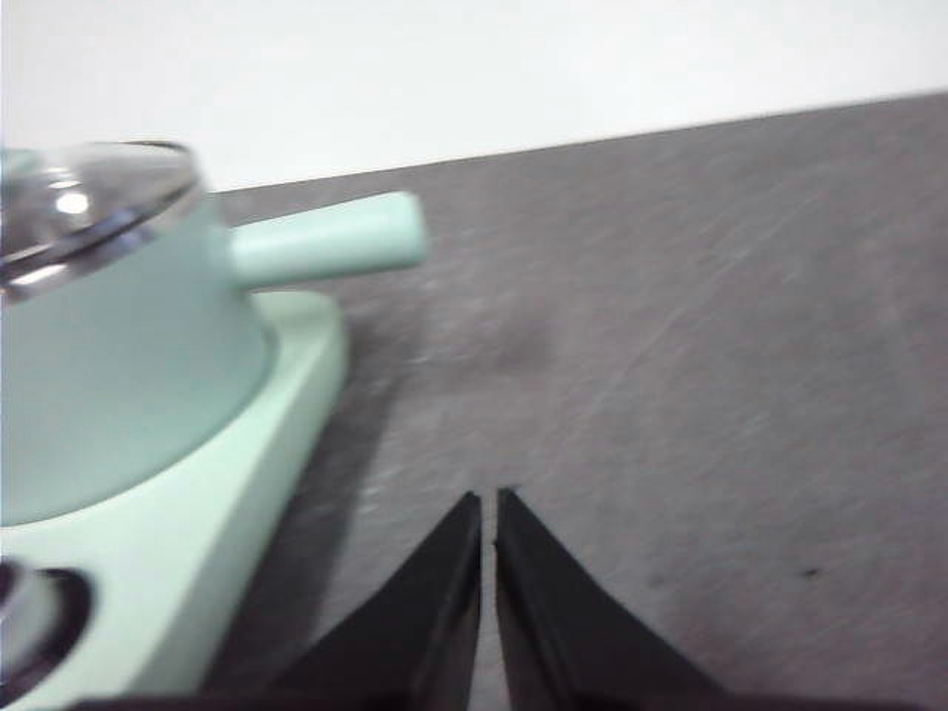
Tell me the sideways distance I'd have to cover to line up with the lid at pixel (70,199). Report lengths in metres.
left 0.165 m
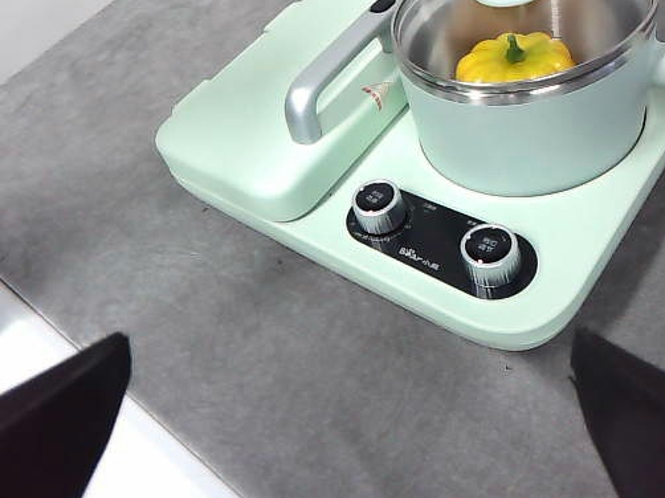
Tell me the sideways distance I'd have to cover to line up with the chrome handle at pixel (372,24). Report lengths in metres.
right 0.017 m
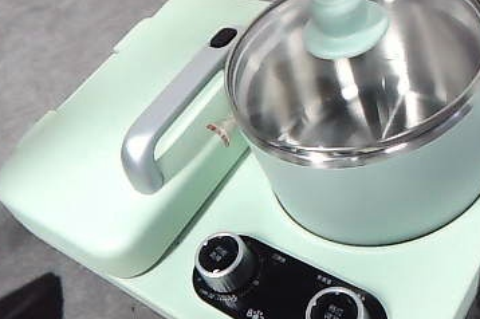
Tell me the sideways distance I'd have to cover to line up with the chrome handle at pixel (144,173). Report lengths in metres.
left 0.083 m
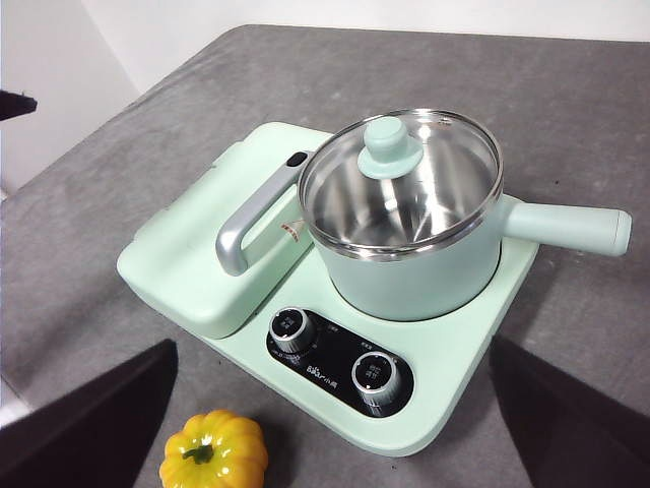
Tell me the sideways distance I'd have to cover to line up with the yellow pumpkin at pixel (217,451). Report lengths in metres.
left 0.087 m
